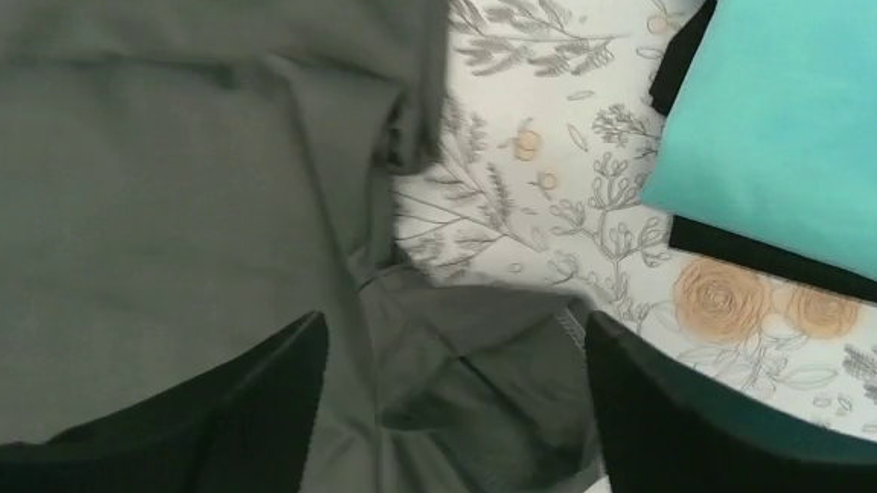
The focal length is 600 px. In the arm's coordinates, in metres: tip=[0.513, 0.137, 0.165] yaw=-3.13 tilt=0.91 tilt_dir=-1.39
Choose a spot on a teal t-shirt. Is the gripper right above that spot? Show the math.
Teal t-shirt: at (803, 148)
Spot straight below the gripper: (516, 295)
Gap right in the image: about 0.106 m
Gap up in the image: about 0.056 m
Image right, in the arm's axes = (cos(yaw), sin(yaw)) = (cos(-3.13), sin(-3.13)) = (-1.000, -0.012)
Image up, in the arm's axes = (-sin(yaw), cos(yaw)) = (0.012, -1.000)
Move = gap right * image right + gap up * image up = 0.106 * (-1.000, -0.012) + 0.056 * (0.012, -1.000) = (-0.105, -0.057) m
Target = tip + move = (0.513, 0.137) + (-0.105, -0.057) = (0.408, 0.080) m
Distance to move = sqrt((-0.105)^2 + (-0.057)^2) = 0.119 m
Lined up (within 0.02 m)? 0.119 >= 0.02, so no
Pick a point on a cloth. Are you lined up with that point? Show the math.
Cloth: at (210, 54)
Spot straight below the gripper: (516, 295)
Gap right in the image: about -0.153 m
Gap up in the image: about 0.120 m
Image right, in the arm's axes = (cos(yaw), sin(yaw)) = (cos(-3.13), sin(-3.13)) = (-1.000, -0.012)
Image up, in the arm's axes = (-sin(yaw), cos(yaw)) = (0.012, -1.000)
Move = gap right * image right + gap up * image up = -0.153 * (-1.000, -0.012) + 0.120 * (0.012, -1.000) = (0.154, -0.118) m
Target = tip + move = (0.513, 0.137) + (0.154, -0.118) = (0.667, 0.019) m
Distance to move = sqrt(0.154^2 + (-0.118)^2) = 0.194 m
Lined up (within 0.02 m)? 0.194 >= 0.02, so no
